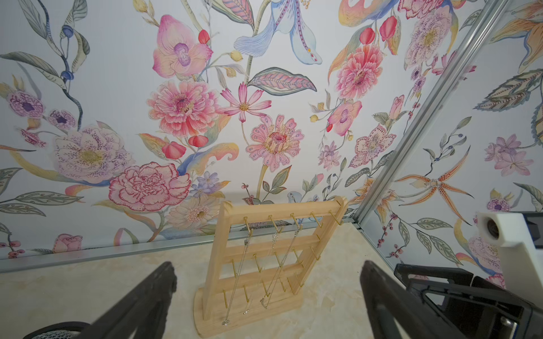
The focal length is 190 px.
Question: tool tip to the pale wooden jewelry display stand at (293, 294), distance please
Answer: Around 44.2 cm, I'd say.

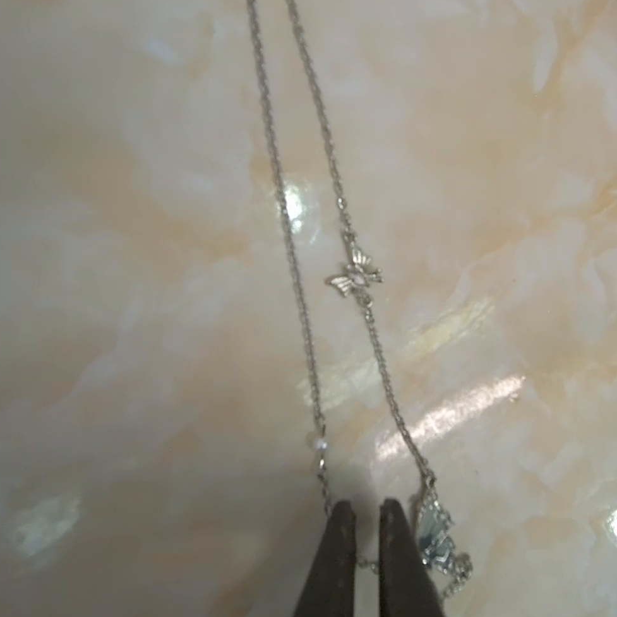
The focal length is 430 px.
Question: tool tip to the small butterfly charm at (360, 275), distance please
Answer: Around 5.3 cm, I'd say.

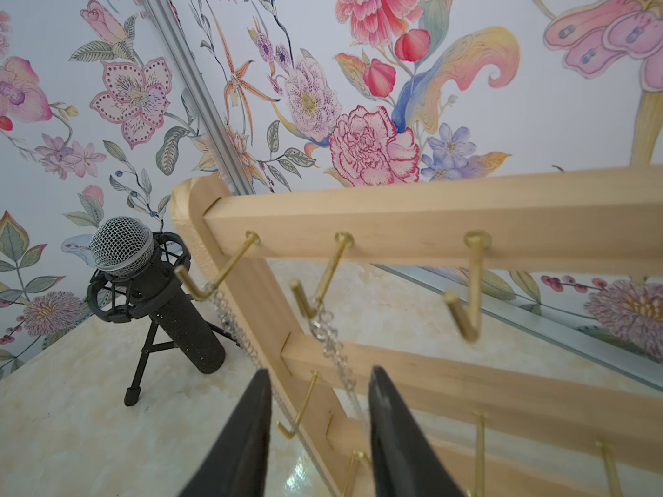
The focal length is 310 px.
Question: tool tip to the gold-hooked wooden jewelry display stand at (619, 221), distance please
Answer: Around 8.6 cm, I'd say.

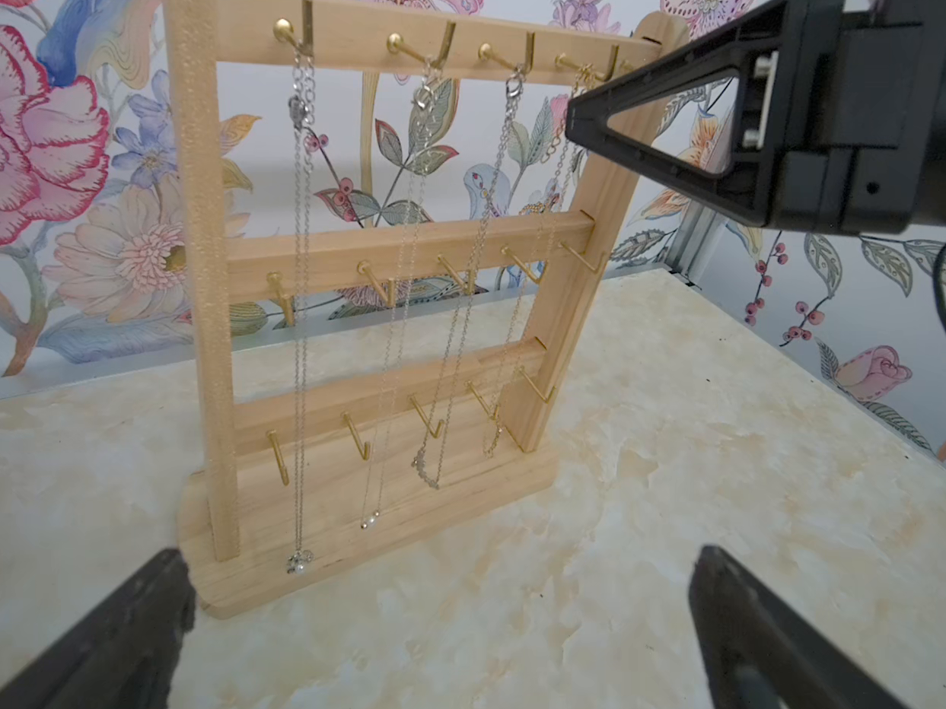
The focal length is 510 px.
Question: tool tip to the pale wooden jewelry display stand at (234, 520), distance please
Answer: Around 20.8 cm, I'd say.

